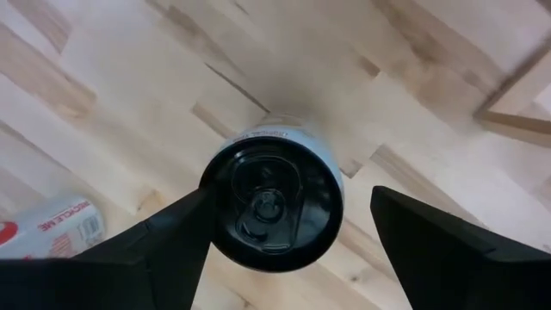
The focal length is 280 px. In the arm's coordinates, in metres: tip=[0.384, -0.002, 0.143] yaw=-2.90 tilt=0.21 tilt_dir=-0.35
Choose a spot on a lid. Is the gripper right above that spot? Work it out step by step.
Lid: pixel (278, 192)
Spot straight below the gripper: (301, 197)
Offset right in the picture ≈ -0.009 m
Offset up in the picture ≈ 0.002 m
Picture right, in the arm's axes = (cos(yaw), sin(yaw)) = (cos(-2.90), sin(-2.90)) = (-0.971, -0.239)
Picture up, in the arm's axes = (-sin(yaw), cos(yaw)) = (0.239, -0.971)
Move = offset right × picture right + offset up × picture up = -0.009 × (-0.971, -0.239) + 0.002 × (0.239, -0.971) = (0.009, 0.000) m
New position = tip + move = (0.384, -0.002) + (0.009, 0.000) = (0.393, -0.002) m
Distance to move = √(0.009² + 0.000²) = 0.009 m
Lined up (within 0.02 m)? 0.009 < 0.02, so yes
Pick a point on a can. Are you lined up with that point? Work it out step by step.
Can: pixel (56, 231)
Spot straight below the gripper: (301, 197)
Offset right in the picture ≈ -0.214 m
Offset up in the picture ≈ -0.080 m
Picture right, in the arm's axes = (cos(yaw), sin(yaw)) = (cos(-2.90), sin(-2.90)) = (-0.971, -0.239)
Picture up, in the arm's axes = (-sin(yaw), cos(yaw)) = (0.239, -0.971)
Move = offset right × picture right + offset up × picture up = -0.214 × (-0.971, -0.239) + (-0.080) × (0.239, -0.971) = (0.189, 0.129) m
New position = tip + move = (0.384, -0.002) + (0.189, 0.129) = (0.573, 0.127) m
Distance to move = √(0.189² + 0.129²) = 0.229 m
Lined up (within 0.02 m)? 0.229 ≥ 0.02, so no
